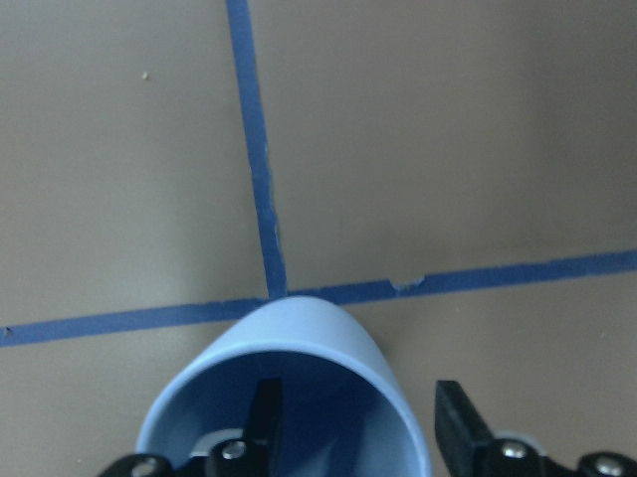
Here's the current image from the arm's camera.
> Could you estimate how far the point at (181, 60) is from the camera? Use cm. No need to be exact. Reply in plain English.
Somewhere near 21 cm.
> Taking depth into account, what's the distance between the point at (593, 111) and the point at (128, 97)? Use cm. No need to be exact. Reply in plain English.
Close to 21 cm.
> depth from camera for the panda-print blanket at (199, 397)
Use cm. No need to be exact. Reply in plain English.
I'd need a view that shows the panda-print blanket, and this one doesn't.
